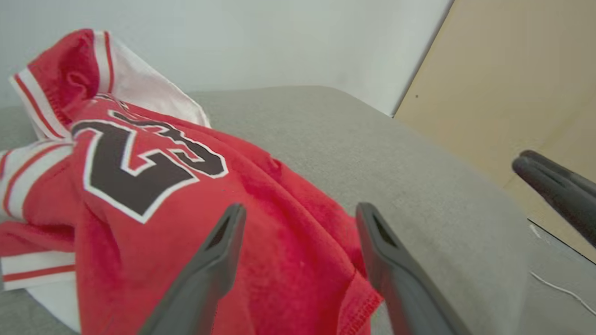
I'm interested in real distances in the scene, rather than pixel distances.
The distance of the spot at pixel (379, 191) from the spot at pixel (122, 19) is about 0.470 meters.
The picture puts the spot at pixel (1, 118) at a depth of 0.260 meters.
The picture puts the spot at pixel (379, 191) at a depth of 0.302 meters.
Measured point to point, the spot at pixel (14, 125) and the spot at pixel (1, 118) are 0.030 meters apart.
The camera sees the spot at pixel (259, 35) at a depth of 0.628 meters.
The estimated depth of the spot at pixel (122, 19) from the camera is 0.426 meters.
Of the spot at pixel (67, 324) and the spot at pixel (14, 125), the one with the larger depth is the spot at pixel (14, 125).
